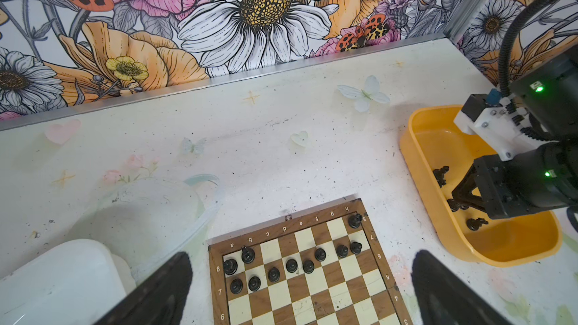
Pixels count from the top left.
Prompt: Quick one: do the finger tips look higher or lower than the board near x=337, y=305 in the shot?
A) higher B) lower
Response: A)

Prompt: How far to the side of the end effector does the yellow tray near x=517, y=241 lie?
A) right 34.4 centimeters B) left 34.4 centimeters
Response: A)

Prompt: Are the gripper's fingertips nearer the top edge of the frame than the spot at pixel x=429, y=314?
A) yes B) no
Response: A)

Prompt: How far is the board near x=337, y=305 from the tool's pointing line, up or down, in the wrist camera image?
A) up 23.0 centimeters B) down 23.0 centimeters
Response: B)

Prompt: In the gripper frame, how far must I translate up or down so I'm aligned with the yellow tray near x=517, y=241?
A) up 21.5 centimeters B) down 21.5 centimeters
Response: B)

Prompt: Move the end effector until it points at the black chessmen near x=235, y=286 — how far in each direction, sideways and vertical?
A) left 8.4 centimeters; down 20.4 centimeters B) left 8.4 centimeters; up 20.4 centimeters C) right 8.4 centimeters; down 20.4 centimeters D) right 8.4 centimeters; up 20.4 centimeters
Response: A)

